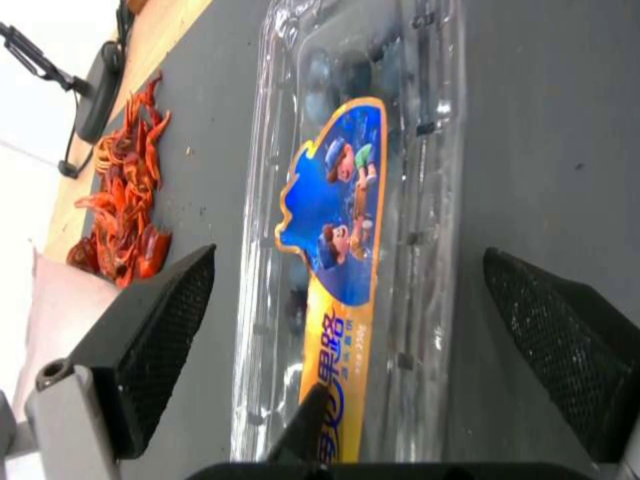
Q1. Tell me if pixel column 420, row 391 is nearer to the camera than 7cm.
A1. Nope.

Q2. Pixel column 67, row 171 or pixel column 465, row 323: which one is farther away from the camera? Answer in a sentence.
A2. Pixel column 67, row 171 is further away.

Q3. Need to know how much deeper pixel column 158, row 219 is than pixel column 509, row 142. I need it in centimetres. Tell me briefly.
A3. 20.1cm farther.

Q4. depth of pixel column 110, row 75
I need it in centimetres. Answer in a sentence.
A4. Pixel column 110, row 75 sits about 53.2cm away.

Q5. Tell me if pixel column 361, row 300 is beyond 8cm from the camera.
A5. Yep.

